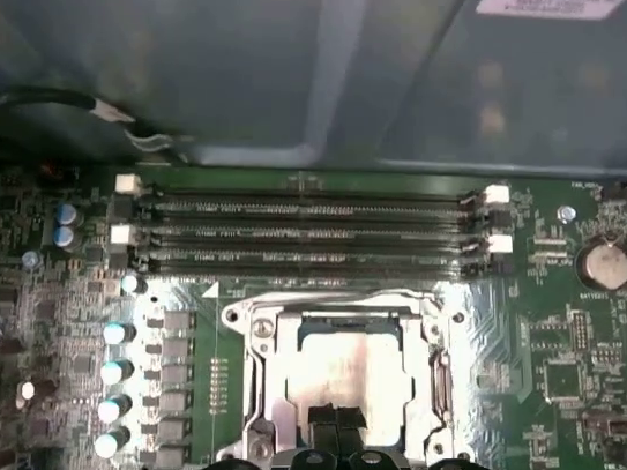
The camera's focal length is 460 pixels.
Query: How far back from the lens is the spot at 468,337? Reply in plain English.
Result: The depth of the spot at 468,337 is 19.3 cm.
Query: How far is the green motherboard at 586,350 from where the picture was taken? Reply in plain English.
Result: The green motherboard at 586,350 lies at roughly 19.7 cm from the camera.
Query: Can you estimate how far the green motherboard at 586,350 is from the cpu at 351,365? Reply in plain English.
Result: The vector from the cpu at 351,365 to the green motherboard at 586,350 has a length of 10.5 cm.
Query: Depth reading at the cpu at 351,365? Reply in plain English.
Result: The range from the camera to the cpu at 351,365 is 18.0 cm.
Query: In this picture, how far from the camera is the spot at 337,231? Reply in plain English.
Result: Seen from the camera, the spot at 337,231 lies at a depth of 19.6 cm.
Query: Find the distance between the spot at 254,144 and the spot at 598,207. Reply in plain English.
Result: A straight line from the spot at 254,144 to the spot at 598,207 would be 15.8 cm long.
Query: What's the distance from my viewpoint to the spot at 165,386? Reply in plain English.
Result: The camera sees the spot at 165,386 at a depth of 17.8 cm.
